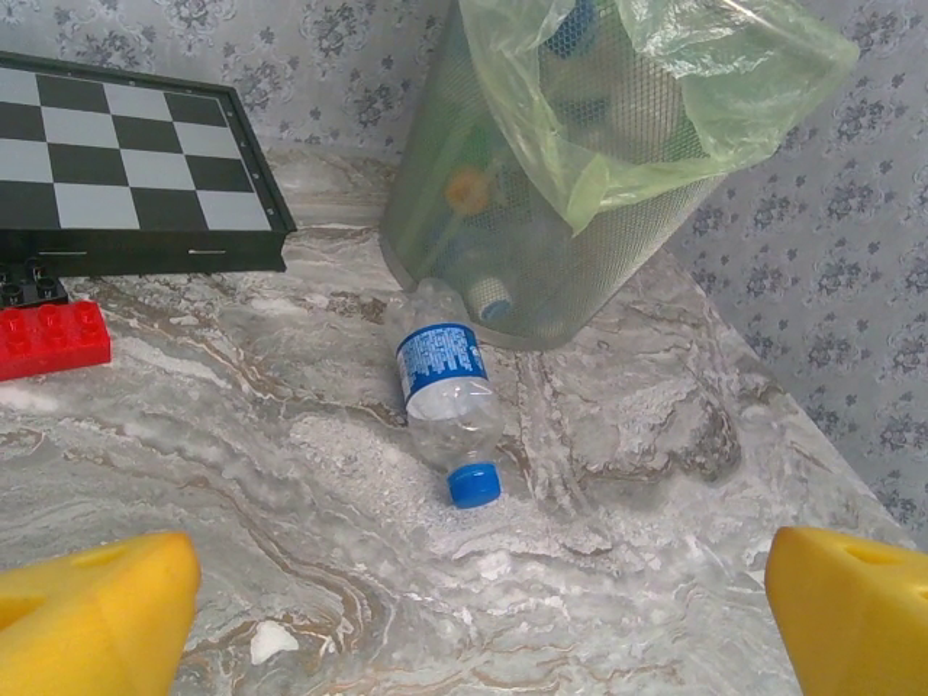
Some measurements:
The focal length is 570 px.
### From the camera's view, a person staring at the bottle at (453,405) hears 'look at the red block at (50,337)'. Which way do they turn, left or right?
Left.

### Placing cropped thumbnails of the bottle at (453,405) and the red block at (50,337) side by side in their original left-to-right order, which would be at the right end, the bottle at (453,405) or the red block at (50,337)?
The bottle.

